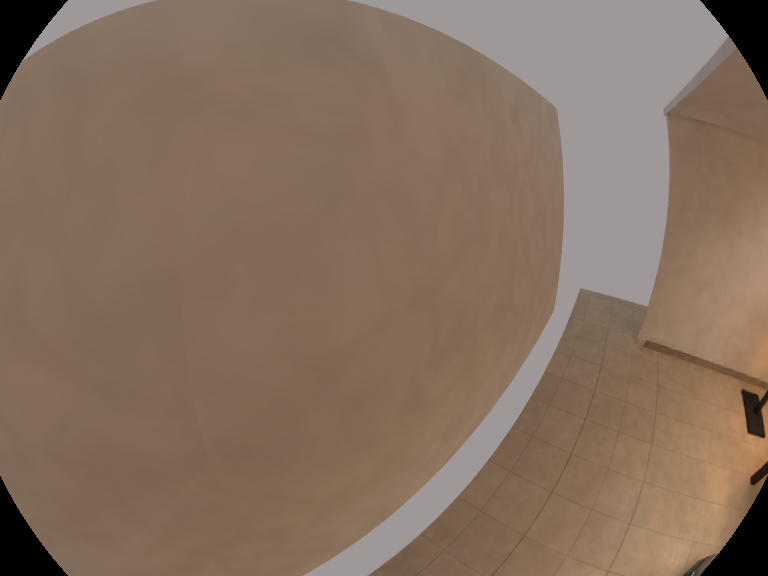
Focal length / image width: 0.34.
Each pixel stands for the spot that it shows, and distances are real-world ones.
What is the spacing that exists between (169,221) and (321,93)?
0.525 metres

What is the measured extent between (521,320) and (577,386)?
4.034 feet

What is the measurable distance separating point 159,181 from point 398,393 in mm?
1177

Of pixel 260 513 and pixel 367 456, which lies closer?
pixel 260 513

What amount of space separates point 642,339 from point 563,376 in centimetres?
155.8

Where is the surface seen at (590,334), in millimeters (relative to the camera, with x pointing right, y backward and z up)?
(2988, -2850, -673)

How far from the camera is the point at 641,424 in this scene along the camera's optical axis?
4.712 ft

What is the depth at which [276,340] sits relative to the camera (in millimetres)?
675

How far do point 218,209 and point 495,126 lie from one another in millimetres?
1474

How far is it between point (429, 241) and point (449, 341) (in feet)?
1.901

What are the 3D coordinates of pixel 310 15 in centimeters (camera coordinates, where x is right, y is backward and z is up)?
(-22.3, -44.1, 82.8)

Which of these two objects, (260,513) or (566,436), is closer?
(260,513)

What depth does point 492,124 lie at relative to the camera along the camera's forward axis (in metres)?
1.182

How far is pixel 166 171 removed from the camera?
38.4 centimetres

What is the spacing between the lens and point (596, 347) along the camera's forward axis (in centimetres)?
260.8

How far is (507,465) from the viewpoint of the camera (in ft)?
5.711

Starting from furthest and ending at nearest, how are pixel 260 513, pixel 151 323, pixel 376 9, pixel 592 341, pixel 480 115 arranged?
pixel 592 341 → pixel 480 115 → pixel 260 513 → pixel 376 9 → pixel 151 323

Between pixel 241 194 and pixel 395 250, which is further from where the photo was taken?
pixel 395 250

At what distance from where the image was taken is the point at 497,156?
4.177 ft

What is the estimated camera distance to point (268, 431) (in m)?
0.705

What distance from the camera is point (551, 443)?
1.773 meters

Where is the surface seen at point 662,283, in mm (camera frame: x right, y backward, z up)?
(3507, -1870, 57)

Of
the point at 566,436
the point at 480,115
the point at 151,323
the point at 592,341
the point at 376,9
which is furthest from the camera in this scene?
the point at 592,341
